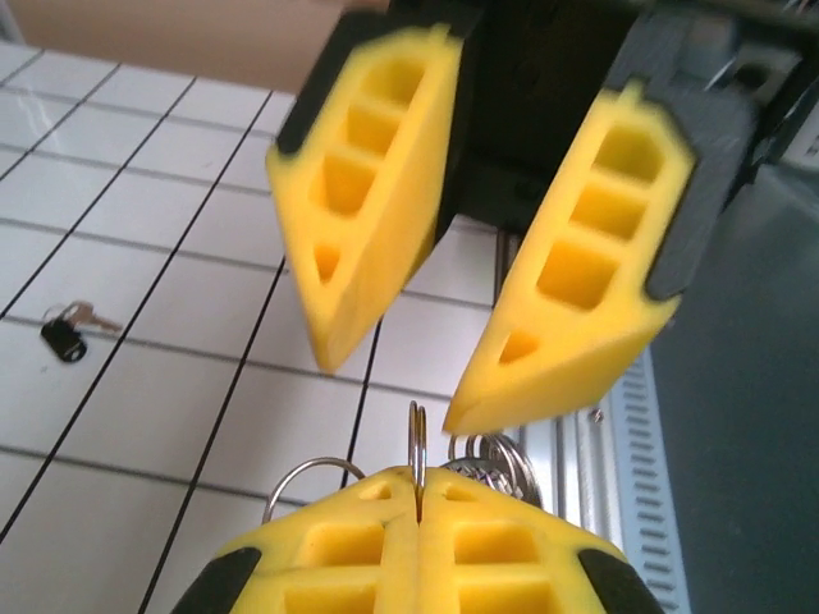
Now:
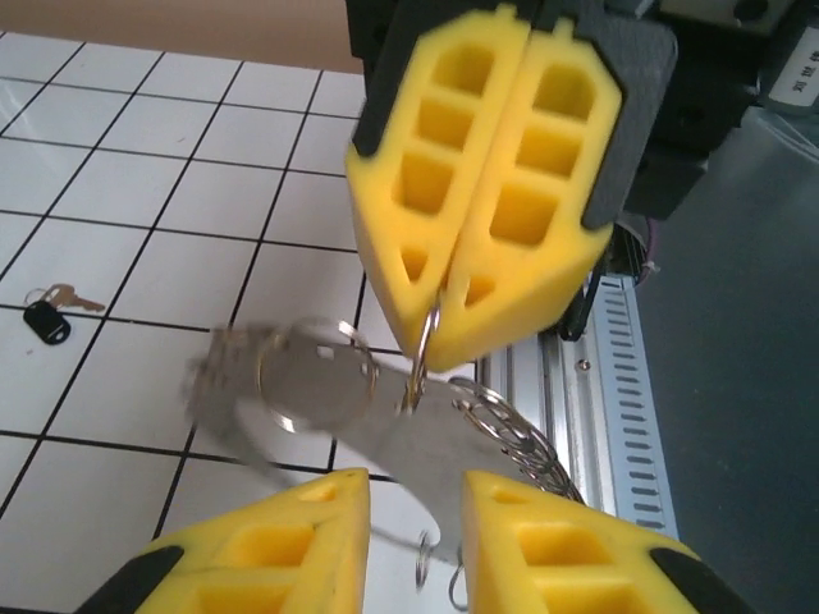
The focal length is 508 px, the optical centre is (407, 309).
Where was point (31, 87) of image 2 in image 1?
[63, 107]
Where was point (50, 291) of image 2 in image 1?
[69, 308]
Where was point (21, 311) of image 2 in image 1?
[38, 327]
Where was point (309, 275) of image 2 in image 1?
hidden
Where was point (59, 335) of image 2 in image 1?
[75, 354]
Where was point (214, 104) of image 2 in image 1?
[241, 131]
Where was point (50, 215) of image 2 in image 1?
[74, 232]
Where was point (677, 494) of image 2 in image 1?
[688, 558]
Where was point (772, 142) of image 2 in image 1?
[784, 201]
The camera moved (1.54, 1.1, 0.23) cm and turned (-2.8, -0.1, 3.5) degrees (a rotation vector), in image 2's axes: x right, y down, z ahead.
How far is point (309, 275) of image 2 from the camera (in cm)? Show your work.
In image 1: hidden, so can't triangulate
Depth by eye ≈ 44.1 cm
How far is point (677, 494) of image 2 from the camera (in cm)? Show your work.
In image 1: (688, 558)
Lens distortion: small
Corrected for the turn = (688, 558) rotated by (2.8, 0.1, -3.5) degrees = (697, 511)
Parallax in x = 697 − 677 = 20 px
Pixels from centre = 697 − 407 = 290 px
Depth = (focal length × move right − pixels from centre × move ahead) ÷ parallax = (508 × 1.54 − 290 × 0.23) ÷ 20 = (782.32 − 66.7) ÷ 20 = 715.62 ÷ 20 = 35.8 cm
